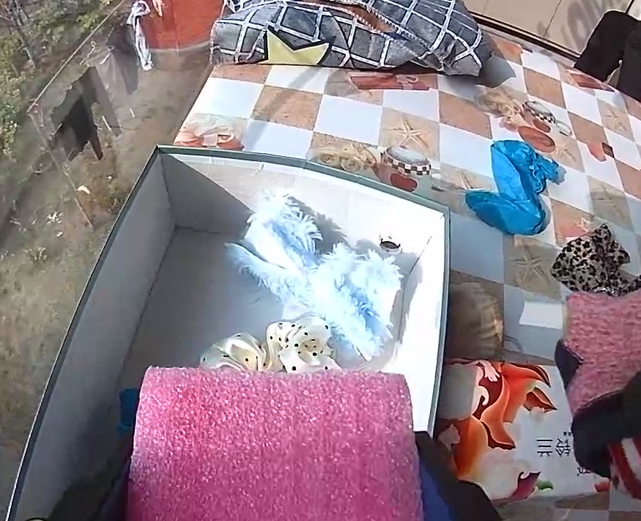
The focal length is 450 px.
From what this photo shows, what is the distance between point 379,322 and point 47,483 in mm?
237

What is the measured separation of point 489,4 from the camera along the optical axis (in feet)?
5.066

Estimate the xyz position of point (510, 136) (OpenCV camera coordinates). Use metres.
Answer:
(0.225, -0.150, 0.485)

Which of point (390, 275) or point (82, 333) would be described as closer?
point (82, 333)

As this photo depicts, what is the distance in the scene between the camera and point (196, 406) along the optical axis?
98 millimetres

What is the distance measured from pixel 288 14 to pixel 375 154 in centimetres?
18.7

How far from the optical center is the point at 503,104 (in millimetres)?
516

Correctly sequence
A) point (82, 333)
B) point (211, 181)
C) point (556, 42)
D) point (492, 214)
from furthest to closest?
point (556, 42), point (492, 214), point (211, 181), point (82, 333)

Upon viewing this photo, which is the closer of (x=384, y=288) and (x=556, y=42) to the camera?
(x=384, y=288)

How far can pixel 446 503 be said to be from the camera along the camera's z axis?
0.260 ft

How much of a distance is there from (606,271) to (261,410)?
1.367 ft

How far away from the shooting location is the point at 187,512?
0.082 metres

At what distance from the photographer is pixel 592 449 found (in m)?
0.113

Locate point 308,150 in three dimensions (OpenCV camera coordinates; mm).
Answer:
(-11, -106, 426)

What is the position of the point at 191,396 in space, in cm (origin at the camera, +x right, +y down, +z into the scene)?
(-3.0, 3.1, 9.9)

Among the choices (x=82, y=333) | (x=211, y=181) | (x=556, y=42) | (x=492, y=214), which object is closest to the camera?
(x=82, y=333)

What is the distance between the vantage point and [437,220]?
297 millimetres

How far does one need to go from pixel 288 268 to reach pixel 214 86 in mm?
268

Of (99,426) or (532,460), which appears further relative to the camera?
(99,426)

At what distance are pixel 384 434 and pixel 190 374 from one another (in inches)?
1.92

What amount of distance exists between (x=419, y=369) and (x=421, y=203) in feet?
0.351

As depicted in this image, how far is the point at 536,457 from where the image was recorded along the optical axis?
241 mm

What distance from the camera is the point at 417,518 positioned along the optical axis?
0.087 m
